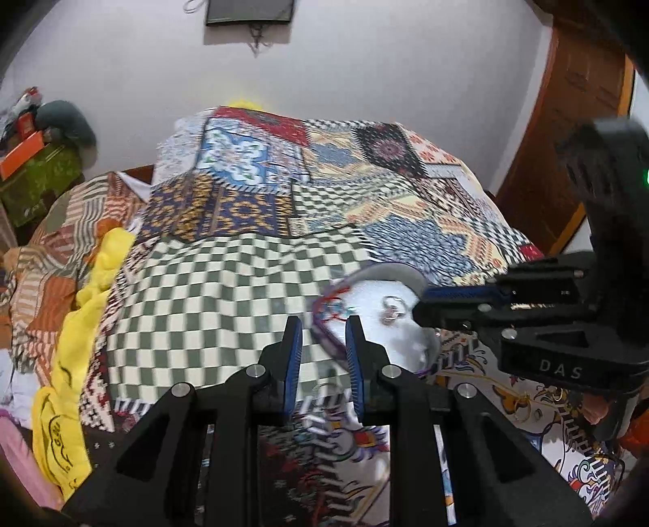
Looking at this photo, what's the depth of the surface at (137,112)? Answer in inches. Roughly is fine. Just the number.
33
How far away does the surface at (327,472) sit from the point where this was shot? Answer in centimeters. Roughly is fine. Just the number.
12
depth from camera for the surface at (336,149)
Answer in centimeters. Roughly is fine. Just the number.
59
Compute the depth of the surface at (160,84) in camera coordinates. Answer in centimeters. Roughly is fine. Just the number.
78
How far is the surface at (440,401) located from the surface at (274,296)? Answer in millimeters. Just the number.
167
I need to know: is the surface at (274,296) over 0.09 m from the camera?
yes
